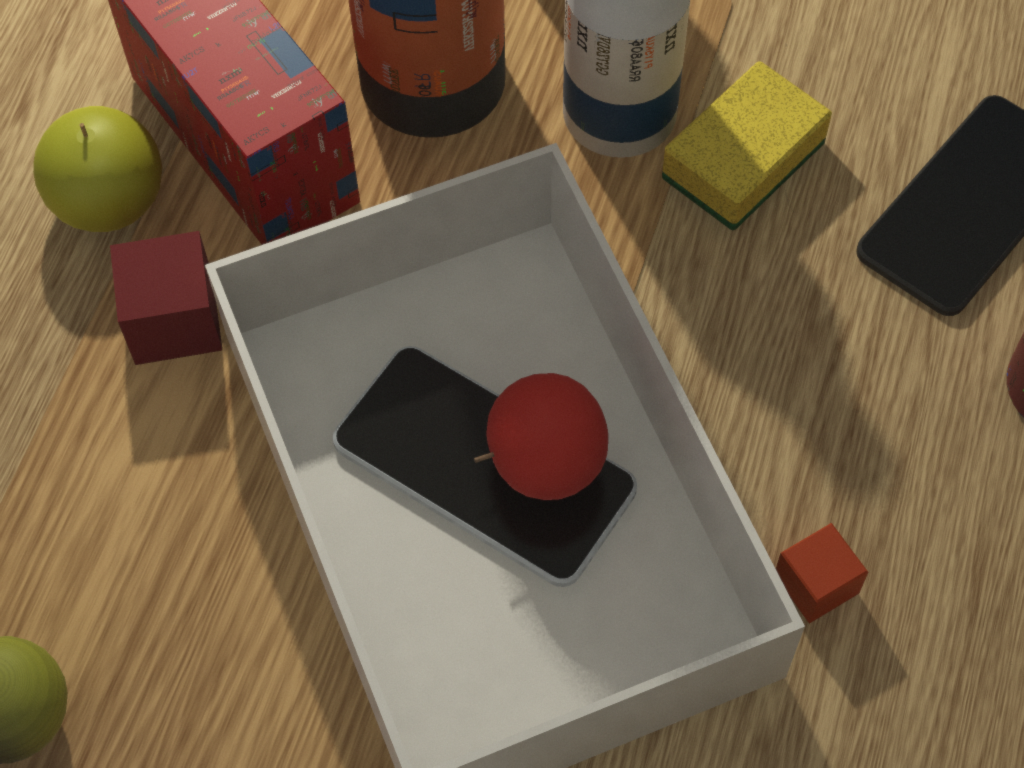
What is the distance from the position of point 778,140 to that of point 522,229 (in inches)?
6.08

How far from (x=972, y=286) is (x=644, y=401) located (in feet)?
0.658

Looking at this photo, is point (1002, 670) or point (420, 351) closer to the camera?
point (1002, 670)

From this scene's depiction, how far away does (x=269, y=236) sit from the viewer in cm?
104.3

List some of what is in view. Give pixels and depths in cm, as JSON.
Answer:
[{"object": "phone", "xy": [437, 468], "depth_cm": 98.4}, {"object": "block", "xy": [165, 298], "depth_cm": 99.1}]

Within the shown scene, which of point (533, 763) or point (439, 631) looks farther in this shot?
point (439, 631)

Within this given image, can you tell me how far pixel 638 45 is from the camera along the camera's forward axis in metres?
0.996

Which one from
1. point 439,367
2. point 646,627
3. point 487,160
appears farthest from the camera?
point 487,160

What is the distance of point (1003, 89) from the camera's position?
1.110 m

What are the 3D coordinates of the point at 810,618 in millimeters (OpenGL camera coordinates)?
(153, -120, -948)

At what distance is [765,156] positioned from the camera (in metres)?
1.050

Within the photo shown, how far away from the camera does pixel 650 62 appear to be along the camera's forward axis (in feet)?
3.320

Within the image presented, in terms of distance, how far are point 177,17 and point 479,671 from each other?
39.3 cm

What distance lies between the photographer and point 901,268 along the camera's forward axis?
1044 millimetres

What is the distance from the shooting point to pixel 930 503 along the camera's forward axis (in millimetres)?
986

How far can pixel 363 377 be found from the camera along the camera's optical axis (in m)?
1.019

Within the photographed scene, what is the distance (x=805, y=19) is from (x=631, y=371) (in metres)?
0.279

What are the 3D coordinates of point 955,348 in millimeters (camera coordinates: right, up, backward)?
(247, 20, -1029)
